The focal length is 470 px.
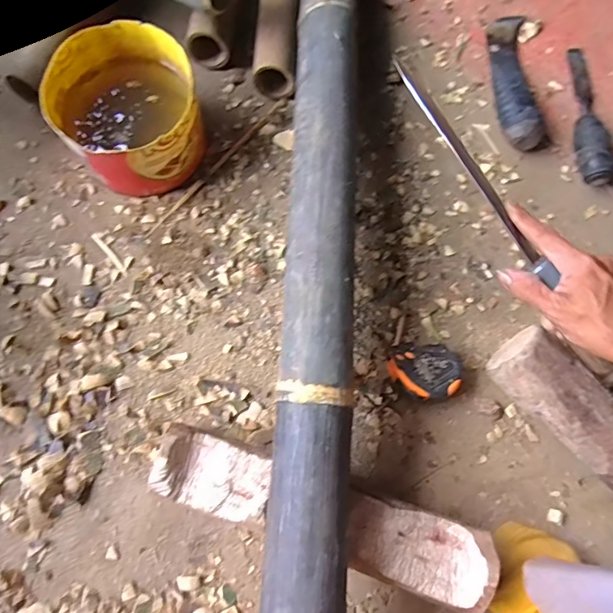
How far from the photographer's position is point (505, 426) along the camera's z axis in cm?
48.6

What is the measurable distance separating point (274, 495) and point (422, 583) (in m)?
0.152

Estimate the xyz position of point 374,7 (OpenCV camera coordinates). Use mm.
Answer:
(88, -388, 604)

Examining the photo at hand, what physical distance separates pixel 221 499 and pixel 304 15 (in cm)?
51.9

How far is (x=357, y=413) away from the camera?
0.487 metres

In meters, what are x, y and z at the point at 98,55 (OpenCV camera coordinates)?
(-0.224, -0.270, 0.500)

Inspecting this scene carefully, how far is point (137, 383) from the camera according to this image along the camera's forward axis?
0.483 m

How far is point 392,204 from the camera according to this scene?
21.48 inches

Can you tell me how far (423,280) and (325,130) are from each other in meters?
0.195

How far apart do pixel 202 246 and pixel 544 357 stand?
14.60 inches

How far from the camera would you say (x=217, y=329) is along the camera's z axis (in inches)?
19.83

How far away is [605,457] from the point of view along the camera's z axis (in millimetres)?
428

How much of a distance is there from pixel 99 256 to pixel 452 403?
1.361 feet

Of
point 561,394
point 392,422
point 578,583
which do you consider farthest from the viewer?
point 392,422

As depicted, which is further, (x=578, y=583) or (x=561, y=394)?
(x=561, y=394)

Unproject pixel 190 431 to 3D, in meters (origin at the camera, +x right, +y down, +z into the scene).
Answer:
(-0.107, 0.117, 0.433)

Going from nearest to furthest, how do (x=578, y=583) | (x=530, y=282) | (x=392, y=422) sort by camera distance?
(x=578, y=583), (x=530, y=282), (x=392, y=422)

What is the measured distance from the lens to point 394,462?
0.478 m

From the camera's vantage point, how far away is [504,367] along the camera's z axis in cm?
44.9

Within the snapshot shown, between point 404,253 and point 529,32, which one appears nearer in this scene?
point 404,253

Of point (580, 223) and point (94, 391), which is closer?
point (94, 391)

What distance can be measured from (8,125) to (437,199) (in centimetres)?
51.1

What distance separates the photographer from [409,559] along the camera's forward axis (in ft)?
1.315
